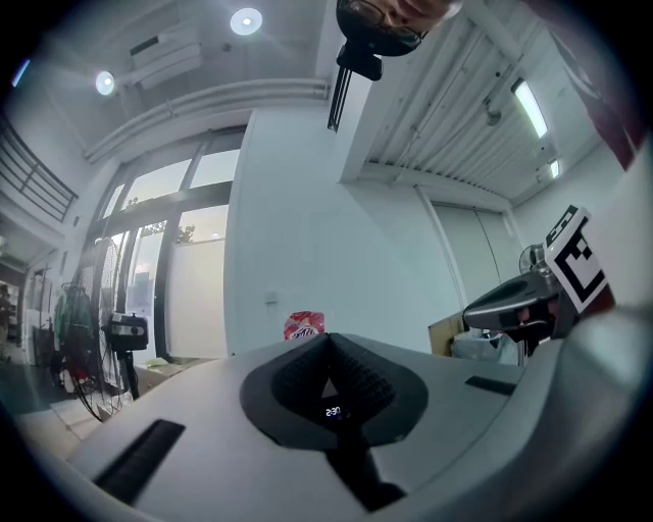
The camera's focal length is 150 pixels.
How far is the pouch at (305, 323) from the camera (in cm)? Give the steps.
Real span ≈ 21.3 cm
Edges: (284, 328), (324, 319)
Span in the image = √((324 − 284)² + (328 − 319)²) = 41 px
Depth = focal length × real span ÷ span in the image = 150 × 21.3 ÷ 41 = 77.9 cm
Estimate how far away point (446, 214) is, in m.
2.21
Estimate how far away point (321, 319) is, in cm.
79.9
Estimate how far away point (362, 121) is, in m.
1.04
